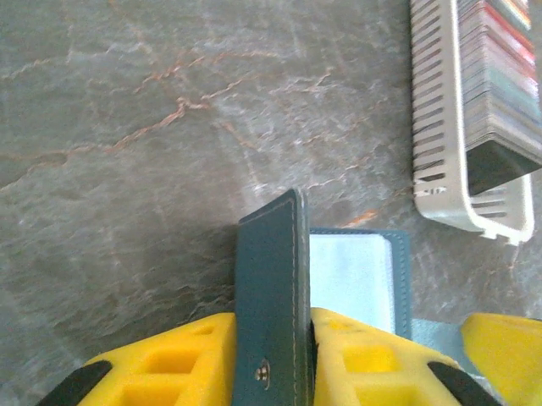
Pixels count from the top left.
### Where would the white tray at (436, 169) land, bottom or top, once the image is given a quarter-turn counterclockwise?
Top

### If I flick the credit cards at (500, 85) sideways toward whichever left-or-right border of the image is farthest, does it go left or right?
Left

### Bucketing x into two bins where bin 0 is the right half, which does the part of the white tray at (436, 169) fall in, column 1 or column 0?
Column 0

